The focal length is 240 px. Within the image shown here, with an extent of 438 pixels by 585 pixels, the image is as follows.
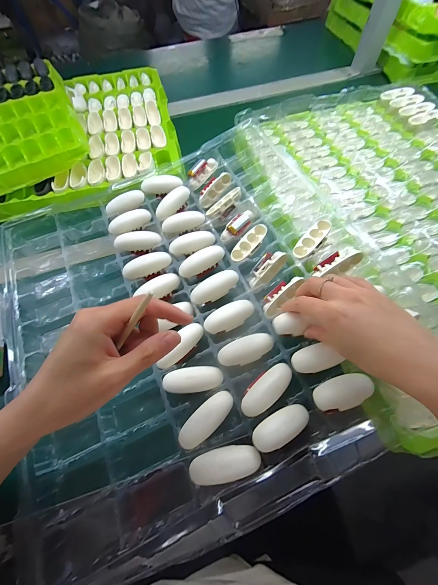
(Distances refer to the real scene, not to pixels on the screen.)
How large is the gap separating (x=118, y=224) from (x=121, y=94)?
0.42 metres

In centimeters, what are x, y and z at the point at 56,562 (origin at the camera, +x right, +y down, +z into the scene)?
(-15.2, 25.1, 22.6)

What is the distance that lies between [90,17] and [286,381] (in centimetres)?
228.0

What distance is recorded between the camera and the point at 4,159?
0.43 m

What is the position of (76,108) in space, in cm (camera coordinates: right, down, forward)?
(-29.8, -38.3, 50.8)

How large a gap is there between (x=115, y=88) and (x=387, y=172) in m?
0.64

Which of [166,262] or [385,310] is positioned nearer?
[385,310]

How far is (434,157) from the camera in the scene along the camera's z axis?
43.7 centimetres

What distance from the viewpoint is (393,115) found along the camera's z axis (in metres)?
0.49

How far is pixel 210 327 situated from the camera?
294 millimetres

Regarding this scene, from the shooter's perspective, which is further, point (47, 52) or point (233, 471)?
point (47, 52)

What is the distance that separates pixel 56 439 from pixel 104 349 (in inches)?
8.29

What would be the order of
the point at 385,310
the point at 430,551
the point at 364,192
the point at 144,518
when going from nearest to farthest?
the point at 385,310 → the point at 144,518 → the point at 364,192 → the point at 430,551

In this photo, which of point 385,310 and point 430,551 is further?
point 430,551

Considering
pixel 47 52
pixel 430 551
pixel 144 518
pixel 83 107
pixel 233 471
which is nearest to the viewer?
pixel 233 471

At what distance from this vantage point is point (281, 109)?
0.49 meters

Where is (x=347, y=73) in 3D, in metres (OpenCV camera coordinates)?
(0.326, -0.556, 0.617)

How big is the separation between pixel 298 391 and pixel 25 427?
0.748 ft

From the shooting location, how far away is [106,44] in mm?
1507

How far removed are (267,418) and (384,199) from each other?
383 mm

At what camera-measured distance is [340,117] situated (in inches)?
19.73

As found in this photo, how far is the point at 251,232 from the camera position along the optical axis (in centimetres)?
34.3

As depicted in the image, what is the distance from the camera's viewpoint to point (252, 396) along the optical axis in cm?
25.8
